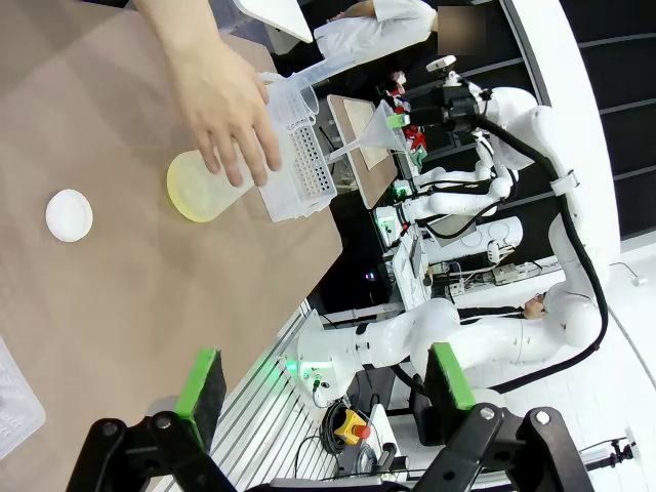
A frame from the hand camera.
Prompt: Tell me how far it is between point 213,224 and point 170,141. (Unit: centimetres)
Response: approx. 14.0 centimetres

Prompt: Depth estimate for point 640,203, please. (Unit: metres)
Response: approx. 3.603 metres

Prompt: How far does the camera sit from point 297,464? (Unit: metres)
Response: approx. 0.787 metres

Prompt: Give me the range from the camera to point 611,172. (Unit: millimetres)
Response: approx. 3627 millimetres

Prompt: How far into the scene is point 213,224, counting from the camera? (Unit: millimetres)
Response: approx. 537 millimetres

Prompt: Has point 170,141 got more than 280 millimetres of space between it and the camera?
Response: yep

